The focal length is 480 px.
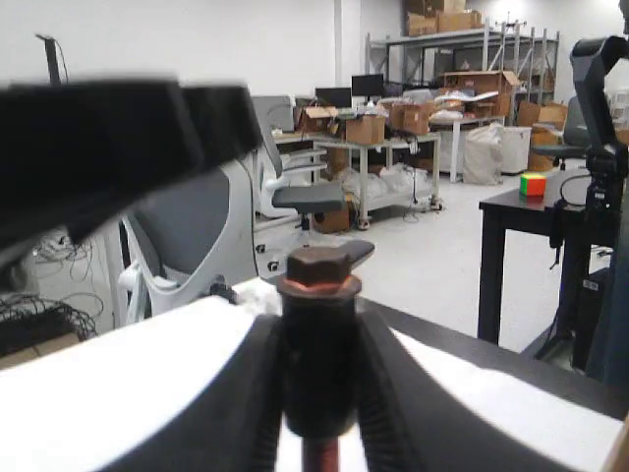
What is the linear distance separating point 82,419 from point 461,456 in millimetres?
529

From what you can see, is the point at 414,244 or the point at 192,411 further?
the point at 414,244

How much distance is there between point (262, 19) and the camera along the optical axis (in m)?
5.269

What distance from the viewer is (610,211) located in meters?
1.166

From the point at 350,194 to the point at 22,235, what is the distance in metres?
3.507

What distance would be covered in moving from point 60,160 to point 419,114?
3.839 m

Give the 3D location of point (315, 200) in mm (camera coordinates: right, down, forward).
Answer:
(6, -77, 2831)

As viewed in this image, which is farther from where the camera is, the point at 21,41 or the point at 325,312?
the point at 21,41

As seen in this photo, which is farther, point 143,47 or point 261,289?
point 143,47

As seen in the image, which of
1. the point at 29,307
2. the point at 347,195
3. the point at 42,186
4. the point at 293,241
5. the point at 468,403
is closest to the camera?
the point at 42,186

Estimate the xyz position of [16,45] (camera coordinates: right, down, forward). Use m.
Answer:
(-2.369, -1.328, 3.847)

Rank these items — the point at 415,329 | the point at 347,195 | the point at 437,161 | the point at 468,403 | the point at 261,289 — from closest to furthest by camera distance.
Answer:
the point at 468,403 → the point at 415,329 → the point at 261,289 → the point at 347,195 → the point at 437,161

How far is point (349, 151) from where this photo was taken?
12.098 ft

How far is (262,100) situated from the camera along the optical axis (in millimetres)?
3531

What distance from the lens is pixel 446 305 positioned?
7.603 ft

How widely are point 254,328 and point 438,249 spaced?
3128 millimetres

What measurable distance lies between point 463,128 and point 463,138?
0.143 m

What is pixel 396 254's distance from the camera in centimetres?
305.9

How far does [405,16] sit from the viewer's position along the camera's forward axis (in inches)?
263.36

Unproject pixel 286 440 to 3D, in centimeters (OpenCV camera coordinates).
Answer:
(-2.7, 21.2, 45.4)

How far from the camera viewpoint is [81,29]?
413.1 cm

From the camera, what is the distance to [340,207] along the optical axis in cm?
285.8

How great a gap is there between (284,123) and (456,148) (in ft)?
7.580
